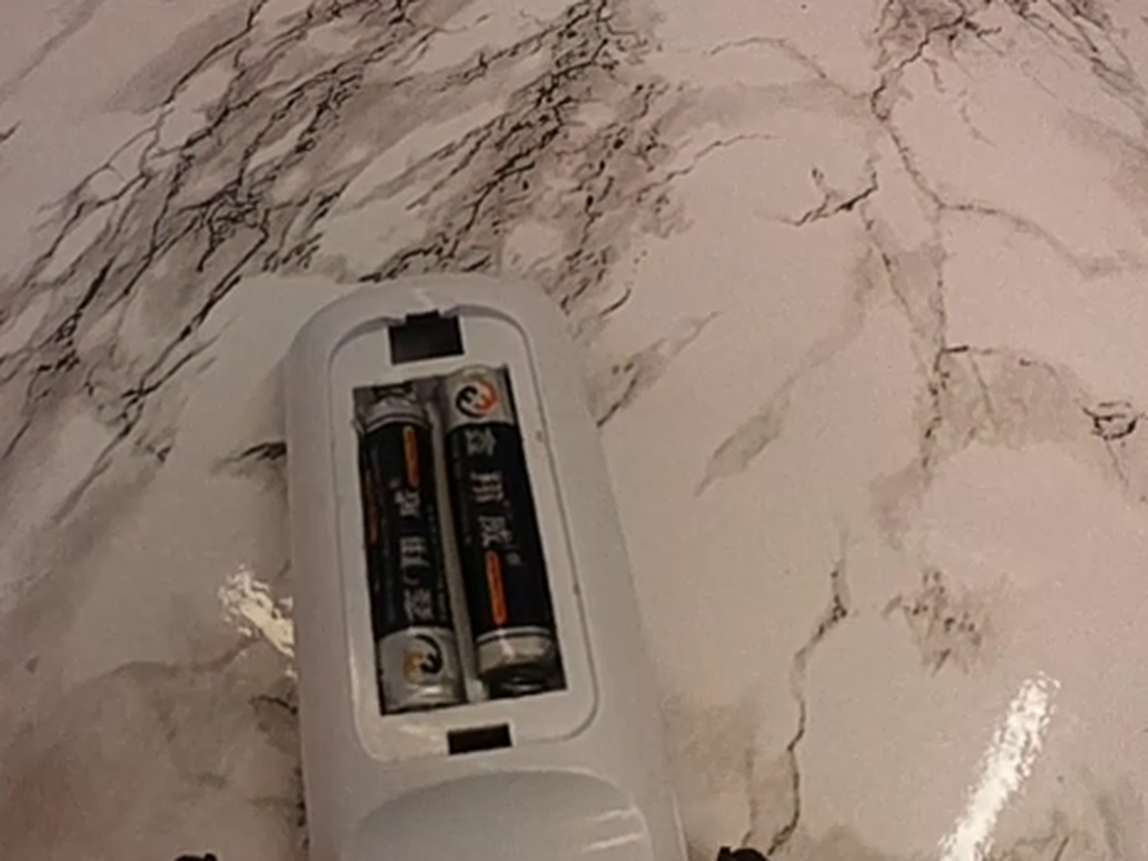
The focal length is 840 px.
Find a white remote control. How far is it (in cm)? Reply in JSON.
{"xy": [481, 849], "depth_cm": 8.3}
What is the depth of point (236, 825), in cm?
10.5
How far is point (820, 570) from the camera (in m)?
0.117
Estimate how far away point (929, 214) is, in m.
0.151
